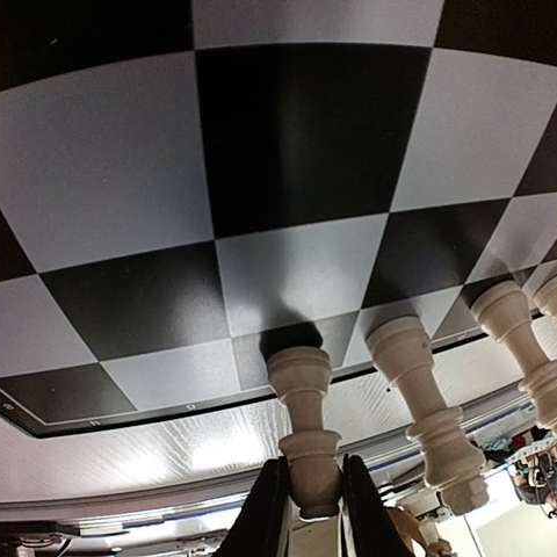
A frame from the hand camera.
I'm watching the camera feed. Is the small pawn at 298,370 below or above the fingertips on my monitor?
Above.
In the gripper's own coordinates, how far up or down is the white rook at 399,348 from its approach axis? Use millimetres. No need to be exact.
26 millimetres up.
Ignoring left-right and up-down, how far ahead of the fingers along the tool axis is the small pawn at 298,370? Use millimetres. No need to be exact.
Roughly 14 millimetres.
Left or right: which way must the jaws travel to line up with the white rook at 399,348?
Right.
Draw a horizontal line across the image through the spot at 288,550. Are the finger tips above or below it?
Above.
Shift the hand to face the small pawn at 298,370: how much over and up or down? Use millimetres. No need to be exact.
3 millimetres left, then 25 millimetres up.
